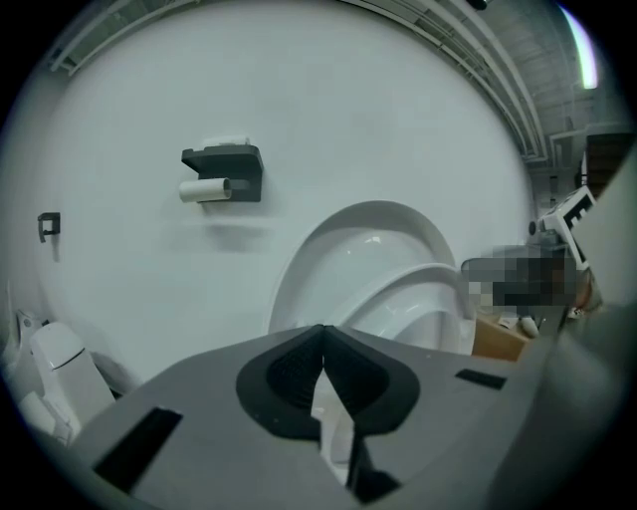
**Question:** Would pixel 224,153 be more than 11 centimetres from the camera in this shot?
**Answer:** yep

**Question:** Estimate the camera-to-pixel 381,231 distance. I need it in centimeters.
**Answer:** About 21.7 centimetres.

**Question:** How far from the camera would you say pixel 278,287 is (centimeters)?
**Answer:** Approximately 14.1 centimetres.

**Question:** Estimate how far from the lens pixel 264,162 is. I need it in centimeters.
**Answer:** Approximately 32.5 centimetres.

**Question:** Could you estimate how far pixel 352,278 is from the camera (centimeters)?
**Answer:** I'd estimate 20.3 centimetres.

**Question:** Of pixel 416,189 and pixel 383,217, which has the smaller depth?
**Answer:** Pixel 383,217 is nearer.

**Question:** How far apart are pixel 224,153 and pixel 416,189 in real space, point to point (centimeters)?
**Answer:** Roughly 54.5 centimetres.

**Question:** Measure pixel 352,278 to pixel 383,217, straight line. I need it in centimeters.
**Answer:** Looks like 10.0 centimetres.

